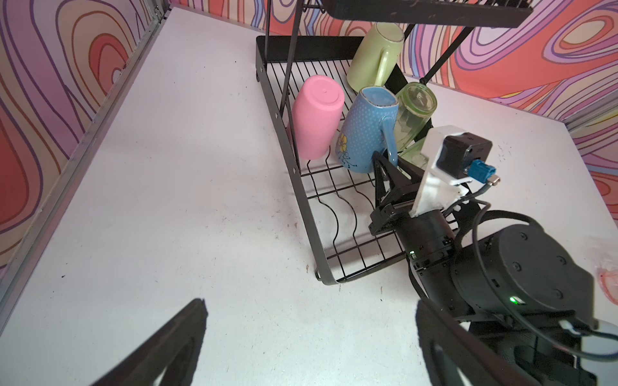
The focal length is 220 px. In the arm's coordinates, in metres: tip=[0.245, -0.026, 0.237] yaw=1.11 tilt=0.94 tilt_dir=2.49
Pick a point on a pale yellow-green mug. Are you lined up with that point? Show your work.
Pale yellow-green mug: pixel (378, 51)
Going straight down, the gripper lands at: (268, 306)
Offset right in the picture ≈ 0.155 m
Offset up in the picture ≈ 0.376 m
Picture right, in the arm's axes = (cos(yaw), sin(yaw)) = (cos(1.11), sin(1.11)) = (0.445, 0.896)
Picture up, in the arm's axes = (-sin(yaw), cos(yaw)) = (-0.896, 0.445)
Move = offset right * picture right + offset up * picture up = 0.155 * (0.445, 0.896) + 0.376 * (-0.896, 0.445) = (-0.268, 0.306) m
Target = tip + move = (0.245, -0.026) + (-0.268, 0.306) = (-0.023, 0.280) m
Length of the move = sqrt((-0.268)^2 + 0.306^2) = 0.407 m
Lined up (within 0.02 m)? 0.407 >= 0.02, so no
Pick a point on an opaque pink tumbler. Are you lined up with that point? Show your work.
Opaque pink tumbler: pixel (318, 105)
Going straight down, the gripper lands at: (268, 306)
Offset right in the picture ≈ 0.037 m
Offset up in the picture ≈ 0.217 m
Picture right, in the arm's axes = (cos(yaw), sin(yaw)) = (cos(1.11), sin(1.11)) = (0.445, 0.896)
Picture up, in the arm's axes = (-sin(yaw), cos(yaw)) = (-0.896, 0.445)
Move = offset right * picture right + offset up * picture up = 0.037 * (0.445, 0.896) + 0.217 * (-0.896, 0.445) = (-0.178, 0.130) m
Target = tip + move = (0.245, -0.026) + (-0.178, 0.130) = (0.067, 0.104) m
Length of the move = sqrt((-0.178)^2 + 0.130^2) = 0.220 m
Lined up (within 0.02 m)? 0.220 >= 0.02, so no
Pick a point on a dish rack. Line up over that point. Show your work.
Dish rack: pixel (335, 193)
Going straight down, the gripper lands at: (268, 306)
Offset right in the picture ≈ 0.097 m
Offset up in the picture ≈ 0.155 m
Picture right, in the arm's axes = (cos(yaw), sin(yaw)) = (cos(1.11), sin(1.11)) = (0.445, 0.896)
Picture up, in the arm's axes = (-sin(yaw), cos(yaw)) = (-0.896, 0.445)
Move = offset right * picture right + offset up * picture up = 0.097 * (0.445, 0.896) + 0.155 * (-0.896, 0.445) = (-0.096, 0.156) m
Target = tip + move = (0.245, -0.026) + (-0.096, 0.156) = (0.149, 0.130) m
Length of the move = sqrt((-0.096)^2 + 0.156^2) = 0.183 m
Already lined up (within 0.02 m)? 0.183 >= 0.02, so no
